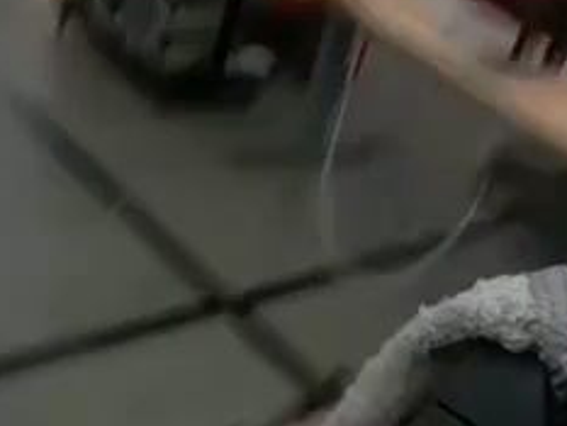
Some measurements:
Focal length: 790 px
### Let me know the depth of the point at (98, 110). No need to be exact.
about 3.3m

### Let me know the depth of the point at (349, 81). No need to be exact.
about 3.2m

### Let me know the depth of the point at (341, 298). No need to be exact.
about 2.5m

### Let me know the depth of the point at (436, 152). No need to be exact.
about 3.7m

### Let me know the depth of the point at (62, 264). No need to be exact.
about 2.4m

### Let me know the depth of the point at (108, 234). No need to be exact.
about 2.6m

